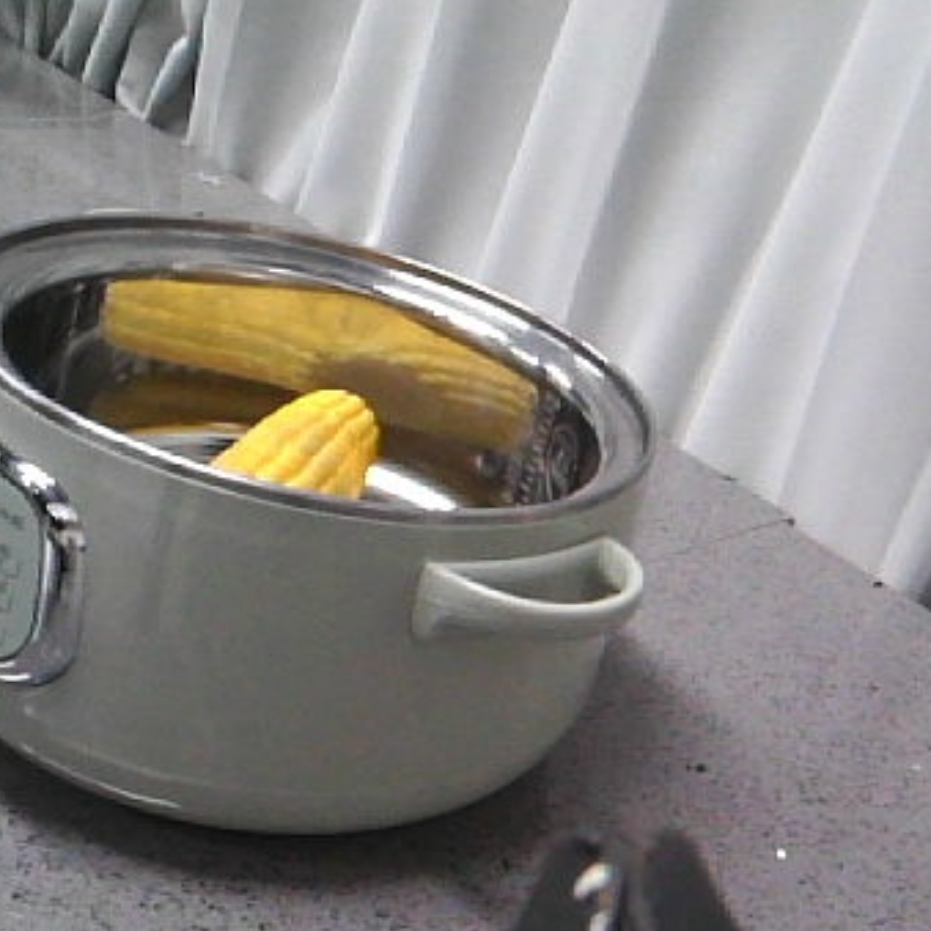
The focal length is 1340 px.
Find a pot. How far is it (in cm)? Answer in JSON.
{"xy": [215, 644], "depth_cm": 37.4}
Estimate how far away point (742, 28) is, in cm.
76.2
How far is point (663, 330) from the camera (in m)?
0.807
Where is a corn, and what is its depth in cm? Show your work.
Position in the image: (300, 339)
Edge pixels: (110, 282), (534, 408)
Size in pixels = √((534 - 110)² + (408 - 282)²) = 442 px
Actual size ≈ 16.2 cm
Depth = focal length × actual size / size in pixels = 1340 × 16.2 / 442 = 49.1 cm
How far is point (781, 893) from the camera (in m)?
0.494
